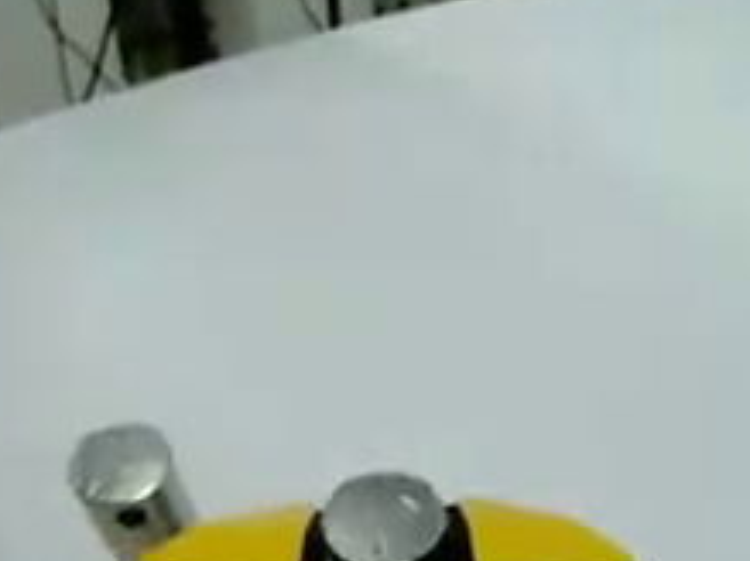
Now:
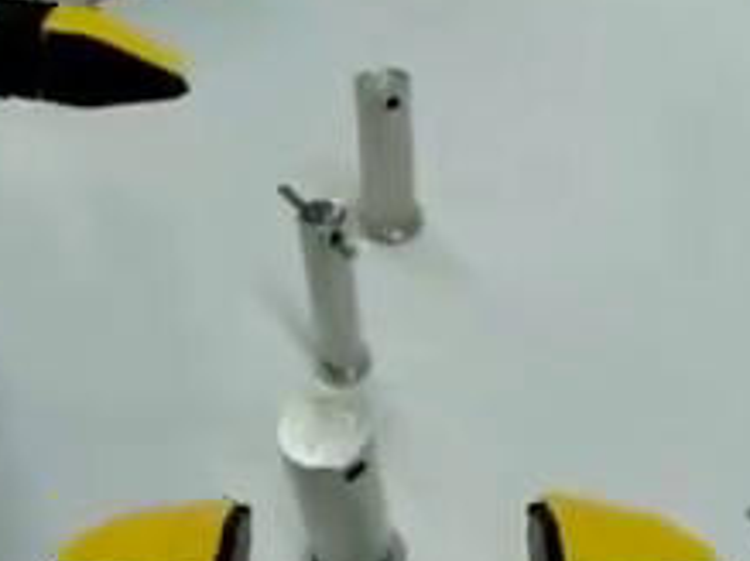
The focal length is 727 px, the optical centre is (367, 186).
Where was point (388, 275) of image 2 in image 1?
out of view
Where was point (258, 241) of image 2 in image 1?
out of view
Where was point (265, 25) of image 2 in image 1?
[128, 198]
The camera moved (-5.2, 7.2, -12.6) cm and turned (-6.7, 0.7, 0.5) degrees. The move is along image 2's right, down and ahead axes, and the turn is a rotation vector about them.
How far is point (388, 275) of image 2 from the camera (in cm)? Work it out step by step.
Same point in image 1: out of view, so can't triangulate
Estimated depth ≈ 26.1 cm
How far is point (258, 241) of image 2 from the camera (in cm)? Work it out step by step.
Same point in image 1: out of view, so can't triangulate
Estimated depth ≈ 28.4 cm
